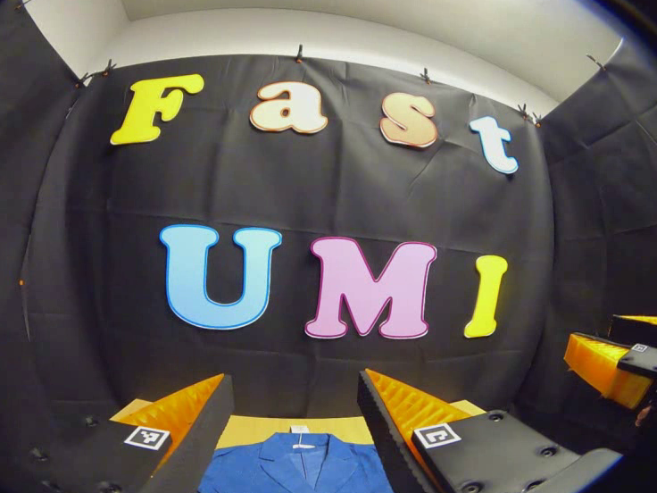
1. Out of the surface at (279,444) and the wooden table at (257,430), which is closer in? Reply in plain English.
Of the surface at (279,444) and the wooden table at (257,430), nearest the camera position is the surface at (279,444).
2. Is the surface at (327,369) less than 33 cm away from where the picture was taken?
no
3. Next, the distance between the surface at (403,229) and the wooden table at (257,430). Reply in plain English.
A string stretched from the surface at (403,229) to the wooden table at (257,430) would measure 74.2 cm.
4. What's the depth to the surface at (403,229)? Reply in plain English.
Measured from the camera, the surface at (403,229) is 77.6 cm away.
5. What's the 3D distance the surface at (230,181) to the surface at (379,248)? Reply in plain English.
The segment joining the surface at (230,181) and the surface at (379,248) has a length of 45.7 cm.
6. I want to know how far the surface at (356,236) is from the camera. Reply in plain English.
The distance from the camera to the surface at (356,236) is 75.8 cm.
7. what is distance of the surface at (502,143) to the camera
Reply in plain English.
The camera sees the surface at (502,143) at a depth of 84.5 cm.
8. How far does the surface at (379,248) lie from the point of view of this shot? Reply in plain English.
The camera is separated from the surface at (379,248) by 76.2 cm.
